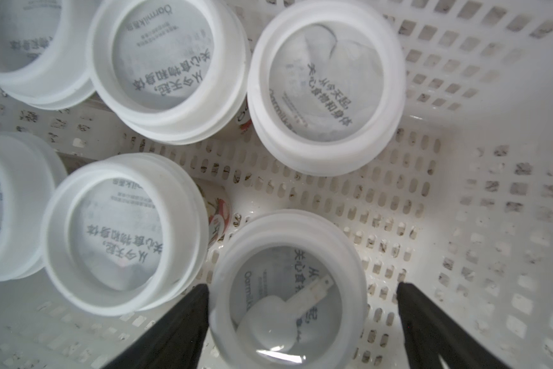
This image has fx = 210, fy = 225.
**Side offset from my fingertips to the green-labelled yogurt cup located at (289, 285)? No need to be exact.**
left: 5 mm

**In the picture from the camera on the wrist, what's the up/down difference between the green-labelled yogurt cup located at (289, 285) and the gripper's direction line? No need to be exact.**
up: 8 mm

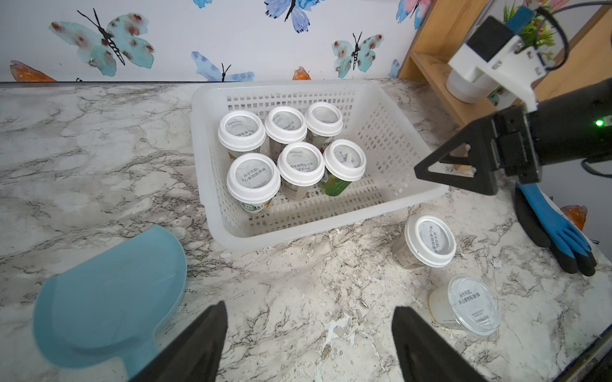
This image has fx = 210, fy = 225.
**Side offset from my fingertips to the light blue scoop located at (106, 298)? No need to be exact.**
left: 245 mm

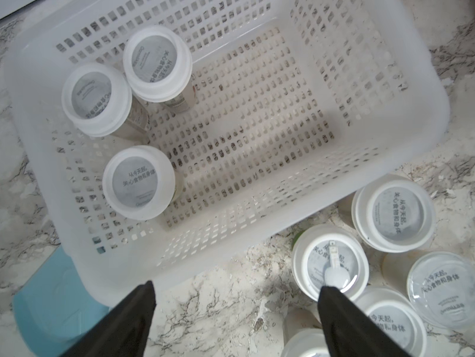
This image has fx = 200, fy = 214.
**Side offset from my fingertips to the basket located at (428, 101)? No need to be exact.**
right: 158 mm

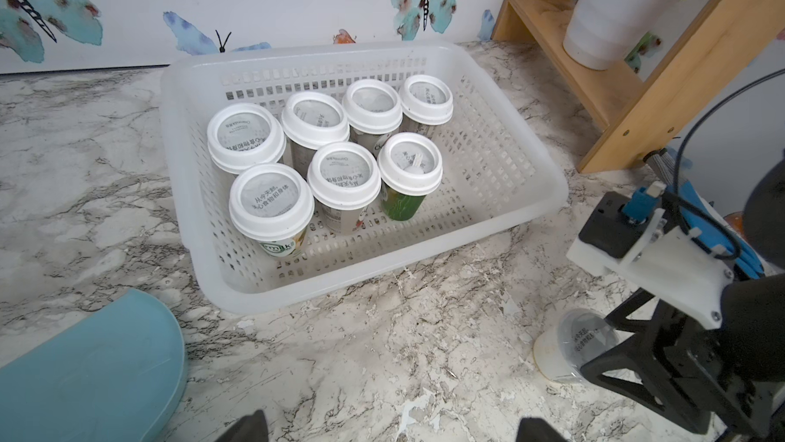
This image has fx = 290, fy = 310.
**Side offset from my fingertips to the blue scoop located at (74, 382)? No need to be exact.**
left: 262 mm

